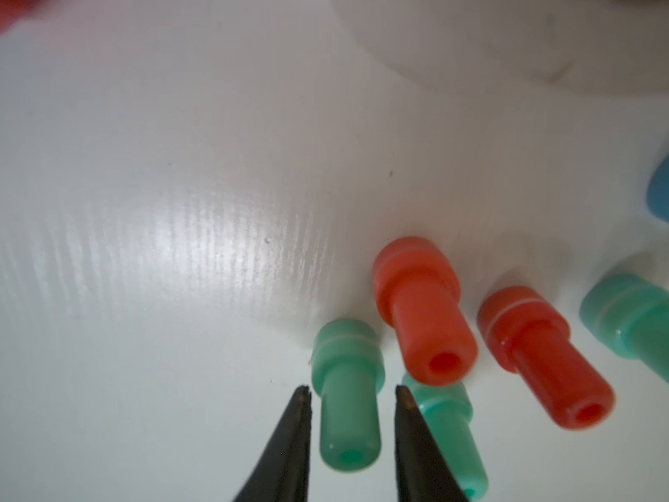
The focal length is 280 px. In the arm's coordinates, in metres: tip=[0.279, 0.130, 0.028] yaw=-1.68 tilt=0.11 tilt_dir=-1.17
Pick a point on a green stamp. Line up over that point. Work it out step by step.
Green stamp: pixel (348, 413)
Where the gripper would land: (354, 406)
Error right in the picture: about -0.002 m
Error up in the picture: about 0.010 m, after correcting for the viewing angle (in raw pixels, the point is below the landing spot)
Picture right, in the arm's axes = (cos(yaw), sin(yaw)) = (cos(-1.68), sin(-1.68)) = (-0.109, -0.994)
Picture up, in the arm's axes = (-sin(yaw), cos(yaw)) = (0.994, -0.109)
Move = error right * picture right + error up * picture up = -0.002 * (-0.109, -0.994) + 0.010 * (0.994, -0.109) = (0.010, 0.001) m
Goal = tip + move = (0.279, 0.130) + (0.010, 0.001) = (0.289, 0.131) m
Distance to move = sqrt(0.010^2 + 0.001^2) = 0.010 m
Lined up already (within 0.02 m)? 0.010 < 0.02, so yes
